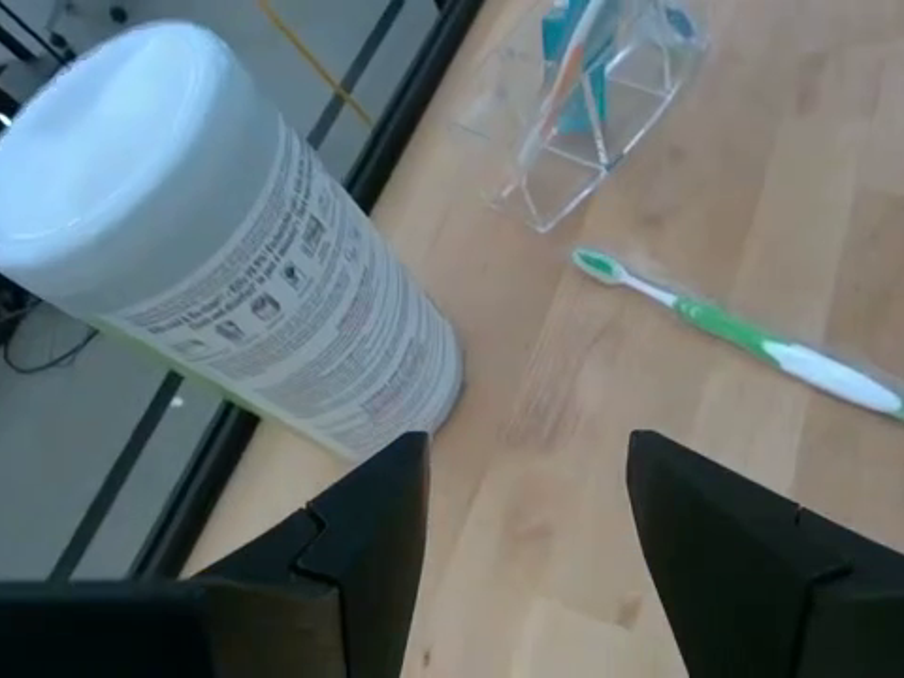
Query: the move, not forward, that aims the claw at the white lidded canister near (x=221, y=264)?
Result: Shift it 9.1 cm to the left and 1.2 cm up.
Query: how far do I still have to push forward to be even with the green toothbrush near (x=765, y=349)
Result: I'd say 17.9 cm.
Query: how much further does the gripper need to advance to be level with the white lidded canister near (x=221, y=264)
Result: Around 9.8 cm to go.
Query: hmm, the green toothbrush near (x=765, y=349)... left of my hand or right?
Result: Going by the photo, right.
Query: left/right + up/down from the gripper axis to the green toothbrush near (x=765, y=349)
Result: The in-plane displacement from the gripper axis to the green toothbrush near (x=765, y=349) amounts to 13.3 cm to the right and 4.7 cm down.
